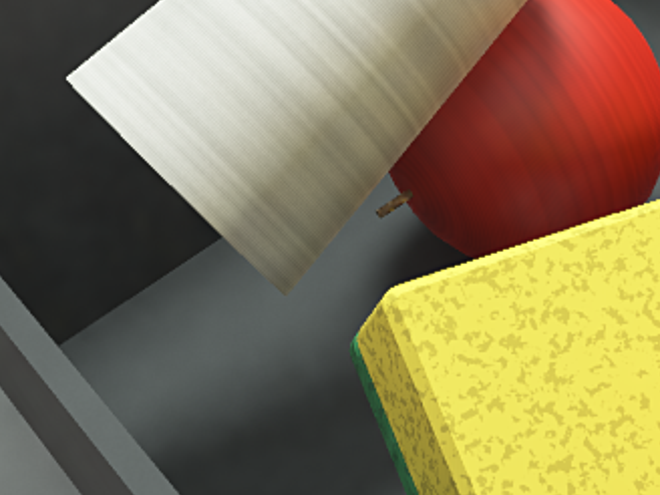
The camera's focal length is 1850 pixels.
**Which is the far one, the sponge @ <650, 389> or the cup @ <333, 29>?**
cup

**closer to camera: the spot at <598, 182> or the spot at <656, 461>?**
spot at <656, 461>

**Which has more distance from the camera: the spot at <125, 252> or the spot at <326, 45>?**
spot at <125, 252>

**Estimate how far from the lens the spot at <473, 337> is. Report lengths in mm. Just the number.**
321

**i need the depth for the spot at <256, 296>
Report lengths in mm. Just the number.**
524

